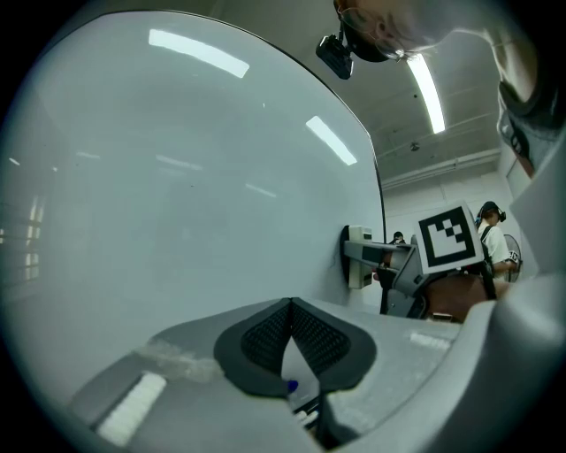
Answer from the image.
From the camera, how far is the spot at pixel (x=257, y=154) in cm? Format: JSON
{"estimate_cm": 15.6}
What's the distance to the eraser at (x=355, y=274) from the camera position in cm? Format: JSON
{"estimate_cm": 20.8}
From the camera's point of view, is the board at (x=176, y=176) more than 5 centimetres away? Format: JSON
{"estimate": true}
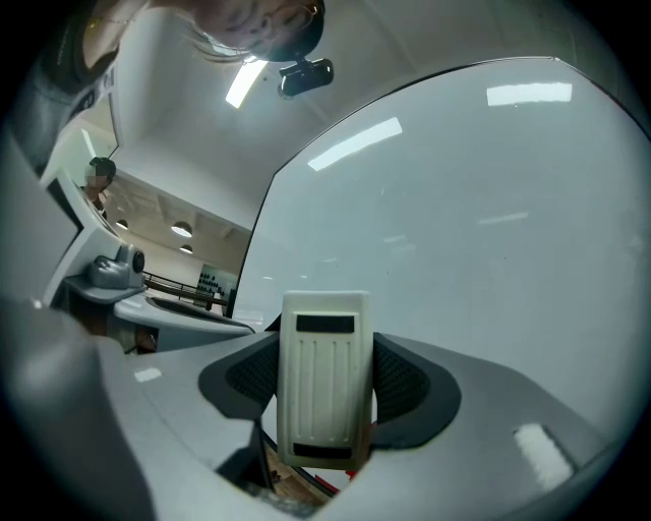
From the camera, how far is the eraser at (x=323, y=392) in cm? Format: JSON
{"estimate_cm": 6.4}
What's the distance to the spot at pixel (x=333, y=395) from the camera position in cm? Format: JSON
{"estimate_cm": 6.3}
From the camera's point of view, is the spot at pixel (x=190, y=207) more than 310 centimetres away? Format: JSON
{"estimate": false}
